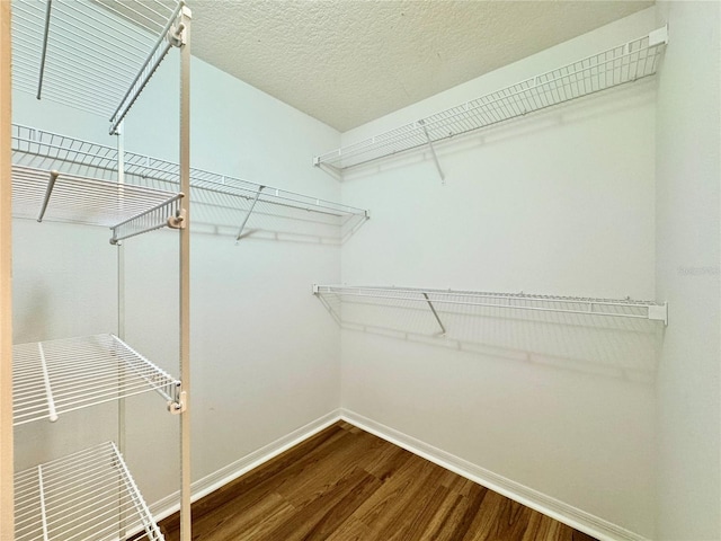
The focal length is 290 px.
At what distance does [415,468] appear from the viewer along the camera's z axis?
175cm

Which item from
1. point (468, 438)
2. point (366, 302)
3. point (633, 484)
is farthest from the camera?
point (366, 302)

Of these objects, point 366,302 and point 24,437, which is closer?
point 24,437

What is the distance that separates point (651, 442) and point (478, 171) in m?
1.46

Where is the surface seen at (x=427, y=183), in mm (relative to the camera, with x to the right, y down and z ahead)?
(430, -560, 1854)

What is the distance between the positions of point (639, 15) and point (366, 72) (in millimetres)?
1207

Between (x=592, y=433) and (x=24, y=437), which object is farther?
(x=592, y=433)

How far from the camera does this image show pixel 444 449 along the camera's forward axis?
1.80 m

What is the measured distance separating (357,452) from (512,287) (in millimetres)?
1421

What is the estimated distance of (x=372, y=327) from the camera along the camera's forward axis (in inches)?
84.4

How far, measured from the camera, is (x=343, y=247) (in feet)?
7.68

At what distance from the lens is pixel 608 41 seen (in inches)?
50.8

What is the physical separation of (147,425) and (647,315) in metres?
2.26

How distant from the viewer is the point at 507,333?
1.56 m

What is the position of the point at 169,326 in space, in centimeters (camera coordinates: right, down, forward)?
(-94, 27, 142)

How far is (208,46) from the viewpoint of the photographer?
4.72ft

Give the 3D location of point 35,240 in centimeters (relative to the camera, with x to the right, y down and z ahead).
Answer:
(-121, -11, 108)

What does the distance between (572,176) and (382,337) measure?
145 centimetres

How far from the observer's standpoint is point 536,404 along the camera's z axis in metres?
1.48

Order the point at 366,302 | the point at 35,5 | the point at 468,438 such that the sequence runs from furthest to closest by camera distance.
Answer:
the point at 366,302 > the point at 468,438 > the point at 35,5

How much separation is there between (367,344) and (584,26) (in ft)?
6.90

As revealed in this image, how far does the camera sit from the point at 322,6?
47.8 inches

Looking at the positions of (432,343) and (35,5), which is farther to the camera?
(432,343)
